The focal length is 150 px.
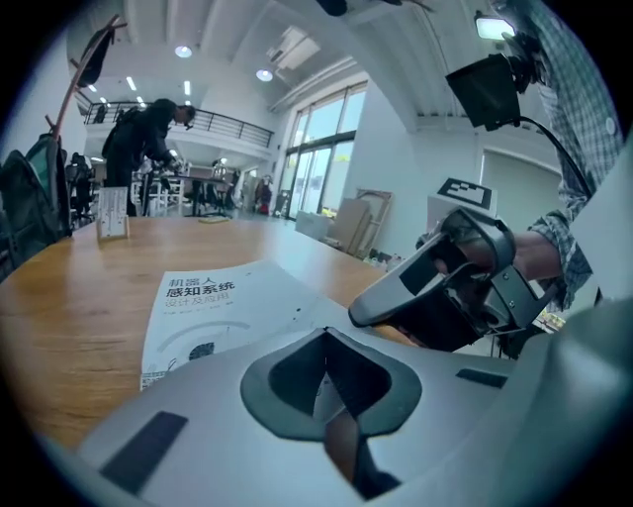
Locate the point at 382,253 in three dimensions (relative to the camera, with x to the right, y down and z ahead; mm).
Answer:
(1047, 20, 2493)

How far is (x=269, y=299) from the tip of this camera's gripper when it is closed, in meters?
0.123

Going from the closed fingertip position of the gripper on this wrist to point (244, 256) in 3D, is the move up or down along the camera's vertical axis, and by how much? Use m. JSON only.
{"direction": "up", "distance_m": 0.044}

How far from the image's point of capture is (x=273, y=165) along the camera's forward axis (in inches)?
188.26

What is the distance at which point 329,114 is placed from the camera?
350.6 centimetres

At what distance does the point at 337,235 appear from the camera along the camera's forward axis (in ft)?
9.318

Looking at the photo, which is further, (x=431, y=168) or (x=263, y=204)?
(x=263, y=204)

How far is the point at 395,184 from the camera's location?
2.321 metres

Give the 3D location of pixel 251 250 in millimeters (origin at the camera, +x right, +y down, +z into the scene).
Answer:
(-189, -8, 383)

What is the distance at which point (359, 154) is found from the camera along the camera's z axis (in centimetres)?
276.4

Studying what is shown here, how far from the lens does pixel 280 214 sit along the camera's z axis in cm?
479.6

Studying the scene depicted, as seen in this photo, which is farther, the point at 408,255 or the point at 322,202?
the point at 322,202

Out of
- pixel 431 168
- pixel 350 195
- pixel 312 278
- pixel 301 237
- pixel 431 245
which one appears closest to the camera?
pixel 431 245

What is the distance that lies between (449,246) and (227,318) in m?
0.229

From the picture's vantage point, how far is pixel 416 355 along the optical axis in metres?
0.059

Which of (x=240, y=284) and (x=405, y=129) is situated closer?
(x=240, y=284)

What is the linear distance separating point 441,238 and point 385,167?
9.788 ft

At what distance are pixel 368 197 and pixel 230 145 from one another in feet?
16.746

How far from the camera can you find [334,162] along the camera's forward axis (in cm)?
353.9

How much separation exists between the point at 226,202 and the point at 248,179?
8.708ft

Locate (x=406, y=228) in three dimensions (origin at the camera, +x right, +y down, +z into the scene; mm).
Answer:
(1376, -399, 2220)

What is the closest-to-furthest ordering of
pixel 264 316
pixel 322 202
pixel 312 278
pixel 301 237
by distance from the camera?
pixel 264 316 → pixel 312 278 → pixel 301 237 → pixel 322 202

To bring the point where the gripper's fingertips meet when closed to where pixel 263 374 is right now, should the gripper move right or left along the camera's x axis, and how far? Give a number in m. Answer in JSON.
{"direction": "left", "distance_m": 0.033}

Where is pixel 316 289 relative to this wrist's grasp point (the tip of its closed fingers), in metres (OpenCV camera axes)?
(-0.019, 0.014, 0.158)

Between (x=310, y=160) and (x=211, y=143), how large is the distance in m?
3.511

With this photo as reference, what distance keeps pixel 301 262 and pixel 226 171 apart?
1741 mm

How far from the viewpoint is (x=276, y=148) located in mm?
4700
